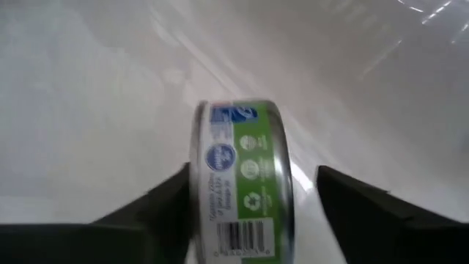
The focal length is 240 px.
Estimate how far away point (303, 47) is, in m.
0.19
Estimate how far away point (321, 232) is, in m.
0.15
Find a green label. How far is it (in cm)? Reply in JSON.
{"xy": [259, 204], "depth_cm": 6.8}
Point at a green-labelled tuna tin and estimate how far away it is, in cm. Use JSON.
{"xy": [242, 190], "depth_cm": 6.9}
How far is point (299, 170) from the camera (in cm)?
15.9
